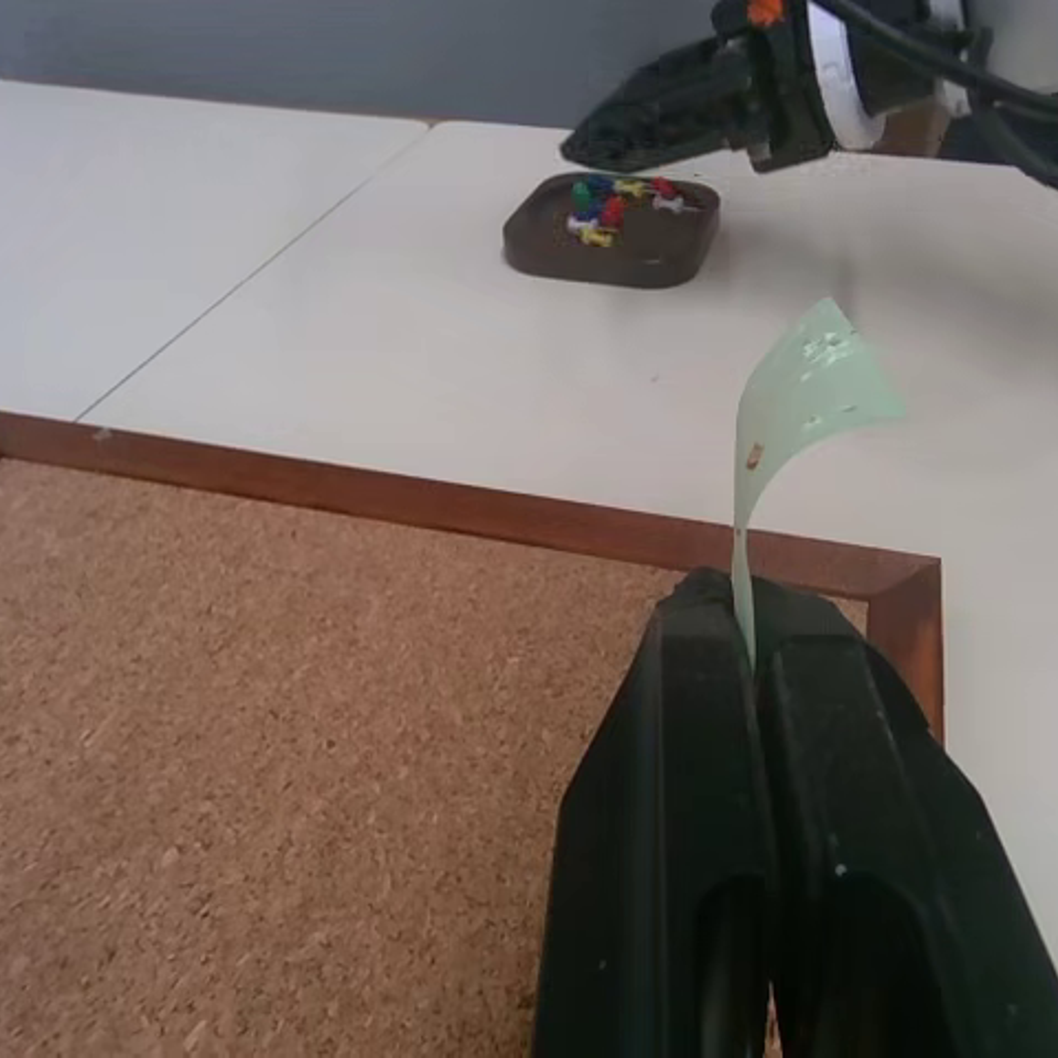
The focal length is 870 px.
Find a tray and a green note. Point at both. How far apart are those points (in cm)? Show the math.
Tray: pixel (618, 247), depth ≈ 37.0 cm
Green note: pixel (814, 406), depth ≈ 9.7 cm
Difference in the image plane ≈ 11.4 cm
Depth difference = 37.0 - 9.7 = 27.3 cm
Straight-line distance = √(difference in the image plane² + depth difference²) = √(11.4² + 27.3²) = 29.6 cm
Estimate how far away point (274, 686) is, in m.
0.20
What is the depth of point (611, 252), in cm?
36.8
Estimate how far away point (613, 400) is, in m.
0.31
